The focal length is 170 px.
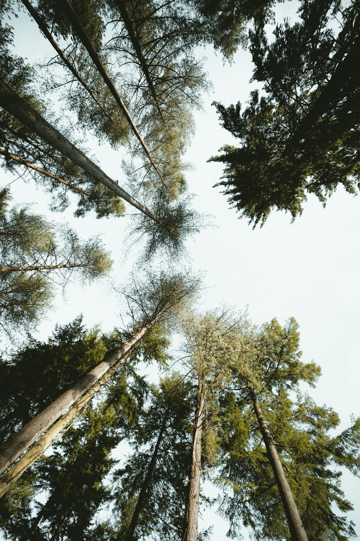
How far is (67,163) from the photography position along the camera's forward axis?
20.6 feet

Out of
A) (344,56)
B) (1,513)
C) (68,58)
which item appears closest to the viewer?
(344,56)

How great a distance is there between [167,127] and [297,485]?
12.4 m

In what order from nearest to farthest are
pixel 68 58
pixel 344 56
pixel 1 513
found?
pixel 344 56 → pixel 68 58 → pixel 1 513

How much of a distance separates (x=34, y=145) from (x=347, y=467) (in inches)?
579

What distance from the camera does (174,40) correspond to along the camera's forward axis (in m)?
3.95

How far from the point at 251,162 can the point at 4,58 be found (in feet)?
22.6

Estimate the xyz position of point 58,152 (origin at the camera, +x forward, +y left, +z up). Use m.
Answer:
(5.96, 4.30, 4.16)

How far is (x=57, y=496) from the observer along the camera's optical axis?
183 inches

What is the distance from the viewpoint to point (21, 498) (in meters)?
4.95

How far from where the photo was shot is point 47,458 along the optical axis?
4809 millimetres

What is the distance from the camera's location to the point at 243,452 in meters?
5.39

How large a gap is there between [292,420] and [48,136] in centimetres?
1140

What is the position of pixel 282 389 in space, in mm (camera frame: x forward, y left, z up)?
(7520, -4590, -5297)

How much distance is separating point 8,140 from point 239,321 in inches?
365

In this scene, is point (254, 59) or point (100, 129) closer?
point (254, 59)

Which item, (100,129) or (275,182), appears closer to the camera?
(275,182)

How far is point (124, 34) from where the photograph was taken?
13.1ft

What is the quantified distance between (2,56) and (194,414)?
36.5 feet

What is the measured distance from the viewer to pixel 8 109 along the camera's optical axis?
2.54 metres

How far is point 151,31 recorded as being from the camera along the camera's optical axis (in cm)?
404

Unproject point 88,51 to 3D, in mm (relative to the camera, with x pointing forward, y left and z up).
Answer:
(2861, 1551, 3722)

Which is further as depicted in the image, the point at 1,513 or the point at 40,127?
the point at 1,513
